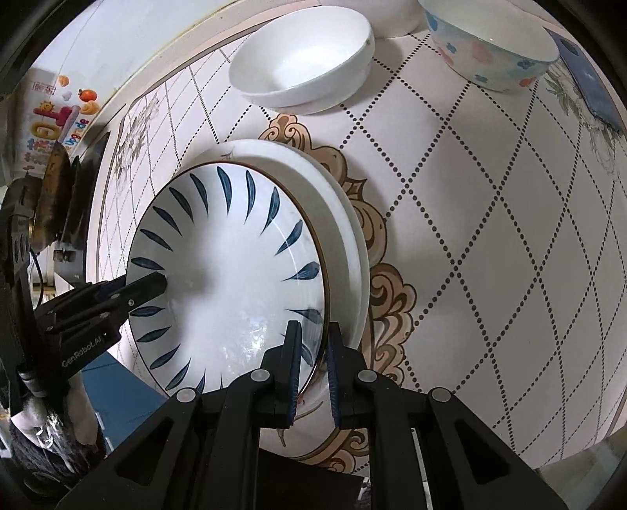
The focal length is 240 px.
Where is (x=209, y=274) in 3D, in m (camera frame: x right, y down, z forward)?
(-0.078, 0.006, 0.173)

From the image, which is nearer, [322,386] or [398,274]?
[322,386]

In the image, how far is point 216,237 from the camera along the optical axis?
6.55 inches

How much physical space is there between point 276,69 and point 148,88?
345mm

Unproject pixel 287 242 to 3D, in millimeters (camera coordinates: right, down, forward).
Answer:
(-14, -14, 138)

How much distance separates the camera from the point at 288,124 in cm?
17.7

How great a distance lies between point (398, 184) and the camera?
147 mm

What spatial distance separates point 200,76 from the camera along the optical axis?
23.2 centimetres

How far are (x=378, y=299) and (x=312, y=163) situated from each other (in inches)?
3.65

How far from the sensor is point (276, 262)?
0.483ft

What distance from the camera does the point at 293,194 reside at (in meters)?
0.126

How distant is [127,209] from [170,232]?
0.199 m

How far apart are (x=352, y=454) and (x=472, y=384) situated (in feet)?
0.360

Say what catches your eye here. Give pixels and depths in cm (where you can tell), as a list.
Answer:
- dotted bowl (490, 46)
- plain white bowl (301, 59): 17.5 cm
- dark pan (50, 196)

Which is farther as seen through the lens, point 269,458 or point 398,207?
point 269,458

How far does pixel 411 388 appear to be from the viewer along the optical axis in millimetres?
141

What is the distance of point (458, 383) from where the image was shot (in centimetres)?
12.9

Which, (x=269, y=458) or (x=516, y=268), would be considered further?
(x=269, y=458)
